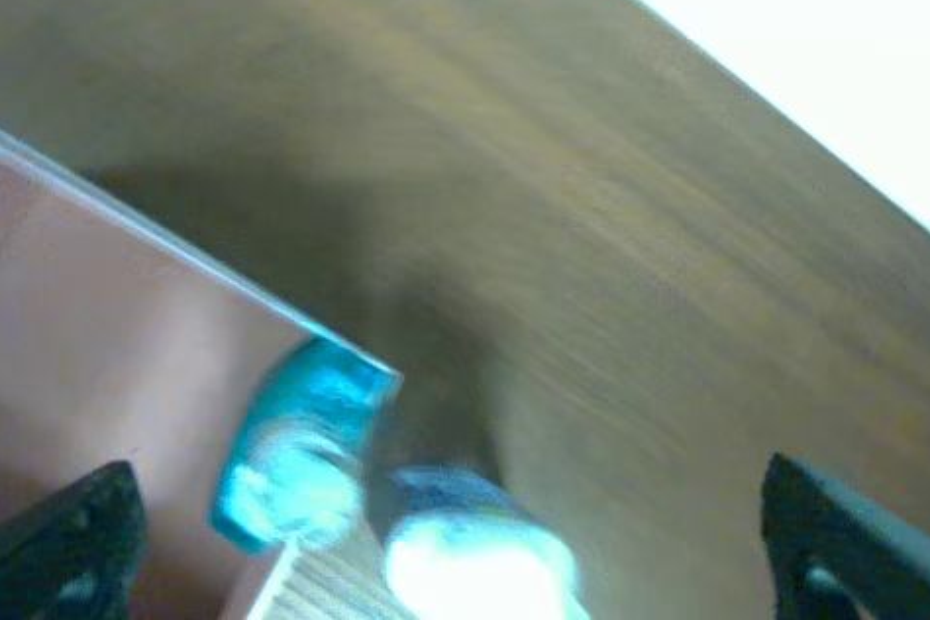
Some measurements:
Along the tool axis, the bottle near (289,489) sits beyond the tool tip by 10 cm.
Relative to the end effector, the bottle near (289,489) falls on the left.
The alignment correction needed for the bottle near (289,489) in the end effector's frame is 5 cm left and 9 cm down.
